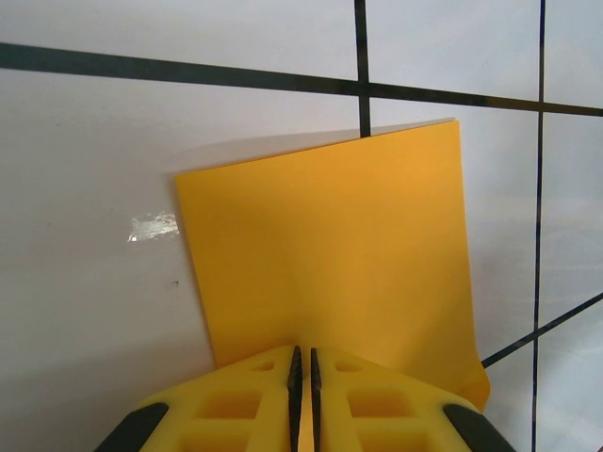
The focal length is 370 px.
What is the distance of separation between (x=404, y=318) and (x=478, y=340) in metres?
0.045

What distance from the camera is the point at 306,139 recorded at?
9.2 cm

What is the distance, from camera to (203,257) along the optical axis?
0.263 ft

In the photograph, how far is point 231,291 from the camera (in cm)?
8.4

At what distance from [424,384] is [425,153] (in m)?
0.072

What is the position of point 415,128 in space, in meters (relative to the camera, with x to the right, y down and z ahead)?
(0.035, -0.030, 0.113)

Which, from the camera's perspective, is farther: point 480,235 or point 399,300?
point 480,235

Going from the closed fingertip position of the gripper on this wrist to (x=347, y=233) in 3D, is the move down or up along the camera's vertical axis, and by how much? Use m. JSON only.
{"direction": "up", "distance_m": 0.033}

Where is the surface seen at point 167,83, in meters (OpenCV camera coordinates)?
(-0.026, -0.029, 0.073)

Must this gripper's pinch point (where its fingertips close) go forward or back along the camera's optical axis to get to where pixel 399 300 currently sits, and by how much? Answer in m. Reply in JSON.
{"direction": "forward", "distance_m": 0.021}

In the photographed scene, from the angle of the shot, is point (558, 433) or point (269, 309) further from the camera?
point (558, 433)

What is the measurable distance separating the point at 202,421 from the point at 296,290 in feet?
0.133

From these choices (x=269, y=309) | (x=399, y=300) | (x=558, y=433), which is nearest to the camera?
(x=269, y=309)

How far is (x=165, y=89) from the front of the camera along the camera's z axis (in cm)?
7.3

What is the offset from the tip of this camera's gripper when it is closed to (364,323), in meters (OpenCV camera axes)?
(0.017, -0.007, 0.014)

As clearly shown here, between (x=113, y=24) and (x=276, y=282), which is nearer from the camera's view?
(x=113, y=24)

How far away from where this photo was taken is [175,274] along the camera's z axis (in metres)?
0.077

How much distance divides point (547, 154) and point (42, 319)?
0.616 feet

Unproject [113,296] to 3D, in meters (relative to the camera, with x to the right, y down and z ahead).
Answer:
(-0.036, 0.013, 0.071)

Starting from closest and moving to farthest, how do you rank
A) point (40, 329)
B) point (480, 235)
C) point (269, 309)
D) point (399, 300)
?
point (40, 329), point (269, 309), point (399, 300), point (480, 235)

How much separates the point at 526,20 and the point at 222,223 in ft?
0.477

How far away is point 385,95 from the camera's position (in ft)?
0.346

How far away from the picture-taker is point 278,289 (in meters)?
0.091

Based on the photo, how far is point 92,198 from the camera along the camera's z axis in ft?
0.223

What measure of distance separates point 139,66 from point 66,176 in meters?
0.025

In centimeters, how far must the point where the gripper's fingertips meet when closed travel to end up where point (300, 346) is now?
0.5

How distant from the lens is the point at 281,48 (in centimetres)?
8.6
